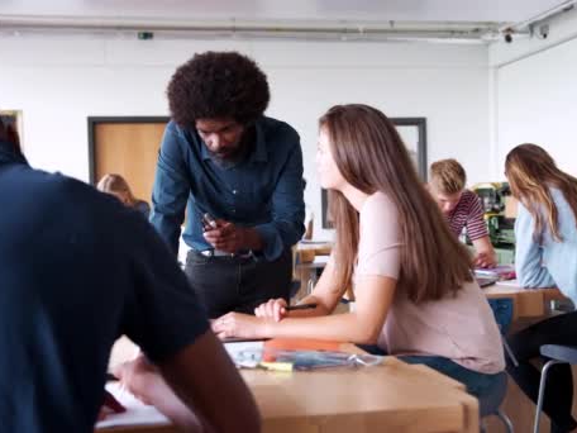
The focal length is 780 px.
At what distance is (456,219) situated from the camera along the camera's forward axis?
4475 mm

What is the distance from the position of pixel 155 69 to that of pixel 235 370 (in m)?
7.91

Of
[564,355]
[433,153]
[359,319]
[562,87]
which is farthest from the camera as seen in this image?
[433,153]

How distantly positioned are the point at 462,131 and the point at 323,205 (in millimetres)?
1883

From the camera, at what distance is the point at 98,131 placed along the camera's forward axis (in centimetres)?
850

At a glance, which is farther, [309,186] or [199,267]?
[309,186]

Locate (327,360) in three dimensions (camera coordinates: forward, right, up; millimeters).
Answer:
(1473, 73, -270)

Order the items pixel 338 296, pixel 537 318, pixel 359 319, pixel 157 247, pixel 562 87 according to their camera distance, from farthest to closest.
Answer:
pixel 562 87
pixel 537 318
pixel 338 296
pixel 359 319
pixel 157 247

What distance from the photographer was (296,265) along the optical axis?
511 cm

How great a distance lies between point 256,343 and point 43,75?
24.1 ft

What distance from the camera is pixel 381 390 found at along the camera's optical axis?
1255mm

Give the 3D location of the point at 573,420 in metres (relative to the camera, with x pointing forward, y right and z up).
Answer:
(3.03, 1.11, -0.79)

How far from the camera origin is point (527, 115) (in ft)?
27.4

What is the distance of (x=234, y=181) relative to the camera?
2385 mm

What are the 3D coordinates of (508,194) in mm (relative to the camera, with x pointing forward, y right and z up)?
(6198, 1739, 175)

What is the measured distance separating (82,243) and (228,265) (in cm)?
153

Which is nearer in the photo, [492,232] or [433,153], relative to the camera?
[492,232]

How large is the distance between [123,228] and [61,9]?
6204mm

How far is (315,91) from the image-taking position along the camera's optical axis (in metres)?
8.78

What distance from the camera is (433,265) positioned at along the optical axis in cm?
180

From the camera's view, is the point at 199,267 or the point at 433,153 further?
the point at 433,153

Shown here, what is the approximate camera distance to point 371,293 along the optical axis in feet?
5.77

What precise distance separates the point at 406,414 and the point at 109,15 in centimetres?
657
